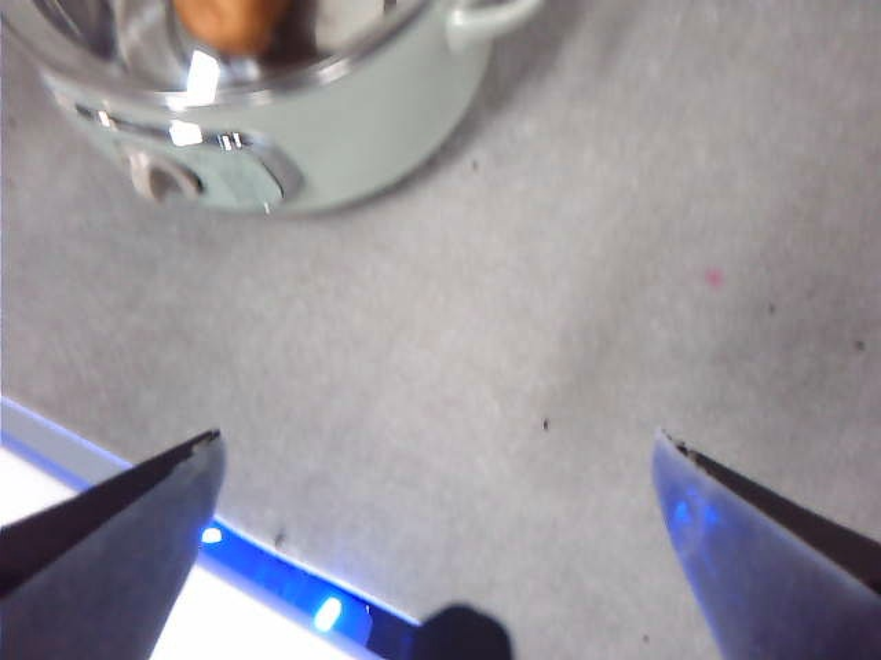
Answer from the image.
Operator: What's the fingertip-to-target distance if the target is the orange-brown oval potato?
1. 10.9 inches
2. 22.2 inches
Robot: 1
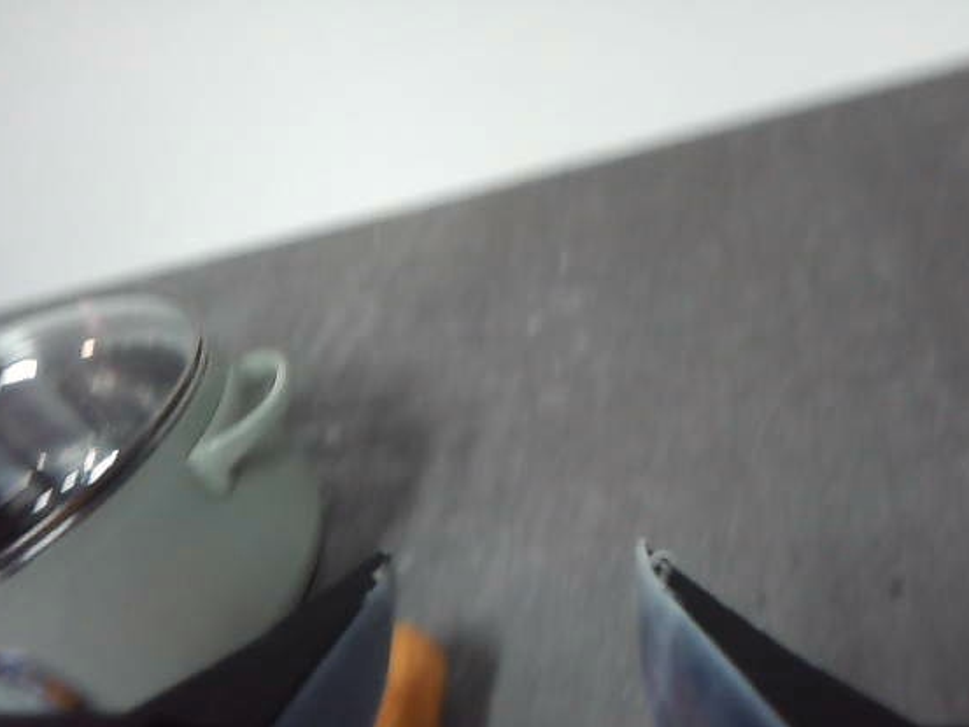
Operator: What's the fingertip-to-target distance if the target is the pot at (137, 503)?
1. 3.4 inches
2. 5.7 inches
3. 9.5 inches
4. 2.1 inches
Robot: 3
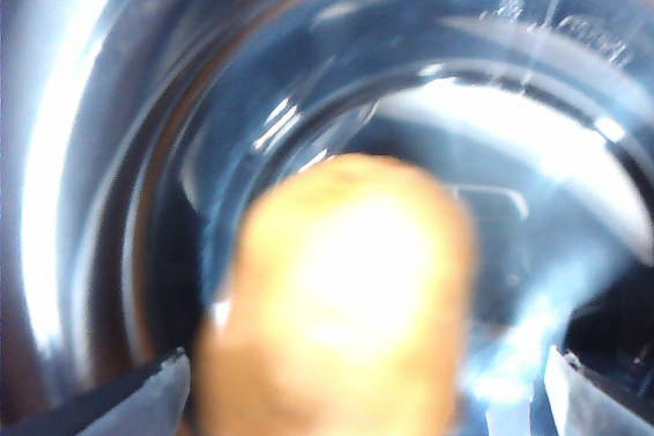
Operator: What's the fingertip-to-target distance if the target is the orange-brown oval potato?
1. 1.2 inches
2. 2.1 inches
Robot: 1
